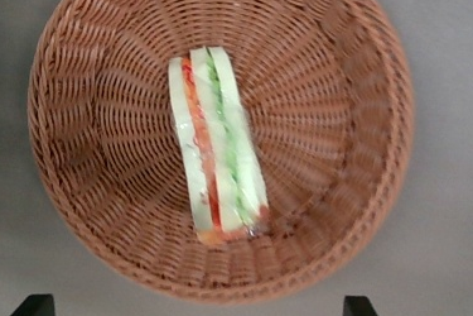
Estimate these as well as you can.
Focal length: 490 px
Query: When resizing the outline of the basket seen at (337, 25) to match the sandwich, would a scale factor below 1 be an error?
Result: no
Query: If each were laid down on its own shelf, which would need the longer shelf, the basket seen at (337, 25) or the sandwich?
Result: the basket
Query: If the camera panned left, would the basket seen at (337, 25)'s distance from the centre of the view grow?
Result: yes
